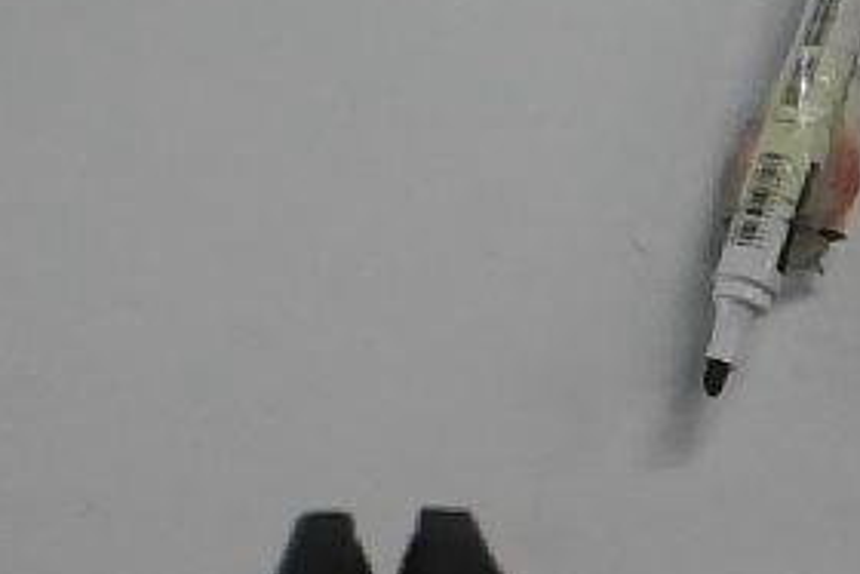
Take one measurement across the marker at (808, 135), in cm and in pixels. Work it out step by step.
Real span ≈ 2.5 cm
Edges: (760, 119), (857, 151)
Apparent span = √((857 − 760)² + (151 − 119)²) = 102 px
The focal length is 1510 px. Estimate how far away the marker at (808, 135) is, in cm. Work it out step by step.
Distance = focal length × real span / apparent span = 1510 × 2.5 / 102 = 37.0 cm
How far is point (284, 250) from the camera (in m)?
0.358
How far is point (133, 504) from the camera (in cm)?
33.6
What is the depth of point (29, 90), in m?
0.370
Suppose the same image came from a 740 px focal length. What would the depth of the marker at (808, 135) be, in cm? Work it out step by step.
Distance = focal length × real span / apparent span = 740 × 2.5 / 102 = 18.1 cm
